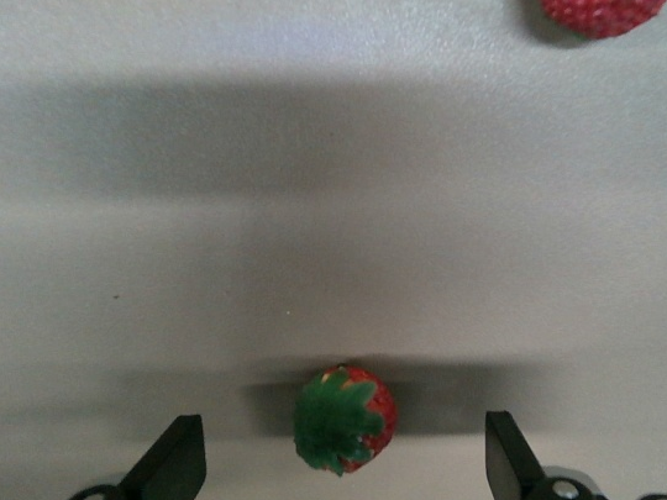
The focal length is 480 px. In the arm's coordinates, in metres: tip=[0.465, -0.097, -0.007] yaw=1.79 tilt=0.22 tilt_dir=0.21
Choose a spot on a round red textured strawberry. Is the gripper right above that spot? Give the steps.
Round red textured strawberry: at (345, 410)
Going straight down, the gripper lands at: (345, 422)
Error right in the image ≈ 0.001 m
Error up in the image ≈ 0.019 m
Image right, in the arm's axes = (cos(yaw), sin(yaw)) = (cos(1.79), sin(1.79)) = (-0.217, 0.976)
Image up, in the arm's axes = (-sin(yaw), cos(yaw)) = (-0.976, -0.217)
Move = error right × image right + error up × image up = 0.001 × (-0.217, 0.976) + 0.019 × (-0.976, -0.217) = (-0.019, -0.003) m
Goal = tip + move = (0.465, -0.097) + (-0.019, -0.003) = (0.446, -0.100) m
Distance to move = √((-0.019)² + (-0.003)²) = 0.019 m
Lined up (within 0.02 m)? 0.019 < 0.02, so yes
